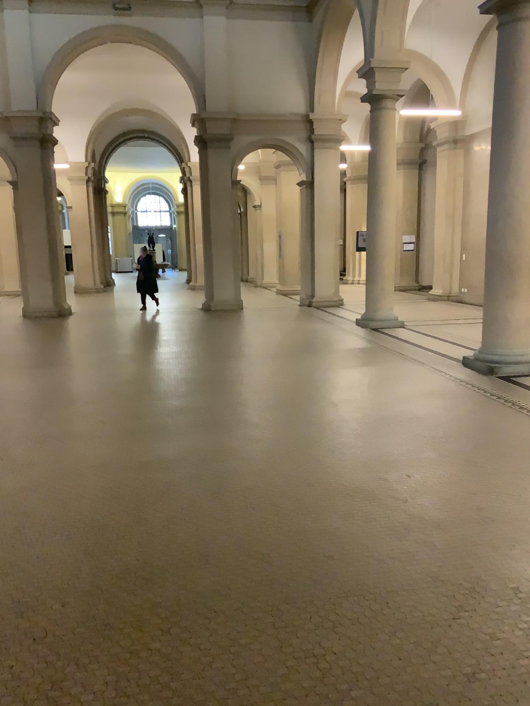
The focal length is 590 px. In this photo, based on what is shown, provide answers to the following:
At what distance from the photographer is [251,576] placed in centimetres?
279

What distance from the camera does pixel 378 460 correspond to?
4215 mm

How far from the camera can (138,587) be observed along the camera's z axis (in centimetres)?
272

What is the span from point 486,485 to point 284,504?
1.32 m

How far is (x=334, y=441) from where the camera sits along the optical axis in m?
4.62

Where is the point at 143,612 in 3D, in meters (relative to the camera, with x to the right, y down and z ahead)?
(-0.52, 1.15, 2.54)

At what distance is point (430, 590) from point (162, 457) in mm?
2285

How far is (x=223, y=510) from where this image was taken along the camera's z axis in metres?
3.49

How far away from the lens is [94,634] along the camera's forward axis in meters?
2.40

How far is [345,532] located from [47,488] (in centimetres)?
198

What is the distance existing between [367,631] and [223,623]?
59cm

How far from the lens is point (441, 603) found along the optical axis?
255 cm

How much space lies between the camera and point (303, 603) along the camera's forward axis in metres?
2.57

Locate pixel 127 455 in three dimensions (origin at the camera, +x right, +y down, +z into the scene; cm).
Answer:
(-103, 83, 441)

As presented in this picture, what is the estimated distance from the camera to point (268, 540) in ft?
10.3

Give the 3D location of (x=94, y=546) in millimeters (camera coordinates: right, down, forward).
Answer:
(-899, 1063, 3109)
